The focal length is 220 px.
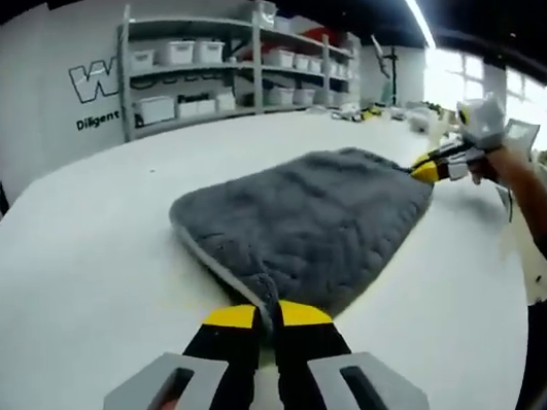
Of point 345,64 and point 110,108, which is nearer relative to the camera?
point 110,108

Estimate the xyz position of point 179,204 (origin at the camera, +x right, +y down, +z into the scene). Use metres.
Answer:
(-0.096, -0.001, 0.211)

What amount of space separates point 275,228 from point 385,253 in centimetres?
9.6

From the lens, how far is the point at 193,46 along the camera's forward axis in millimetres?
1686

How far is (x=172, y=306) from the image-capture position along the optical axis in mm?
134

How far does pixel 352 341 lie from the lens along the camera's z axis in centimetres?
11.1

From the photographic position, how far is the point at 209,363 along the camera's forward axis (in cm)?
6.2

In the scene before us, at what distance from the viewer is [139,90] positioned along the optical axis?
192.2cm

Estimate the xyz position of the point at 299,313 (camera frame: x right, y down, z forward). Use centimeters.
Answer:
(1.3, 5.2, 9.5)

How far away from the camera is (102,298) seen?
128 millimetres

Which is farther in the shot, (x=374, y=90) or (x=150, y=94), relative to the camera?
(x=374, y=90)

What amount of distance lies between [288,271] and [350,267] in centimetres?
4.6

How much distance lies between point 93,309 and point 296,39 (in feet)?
11.649

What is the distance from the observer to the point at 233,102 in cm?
253.7

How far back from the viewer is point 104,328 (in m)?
0.104

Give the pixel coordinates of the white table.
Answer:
(64, 270)

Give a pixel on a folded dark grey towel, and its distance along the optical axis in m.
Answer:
(311, 217), 0.189 m

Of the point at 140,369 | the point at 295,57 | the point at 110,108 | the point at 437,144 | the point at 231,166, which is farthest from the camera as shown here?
the point at 295,57

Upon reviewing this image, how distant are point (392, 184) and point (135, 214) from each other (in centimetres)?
32.8
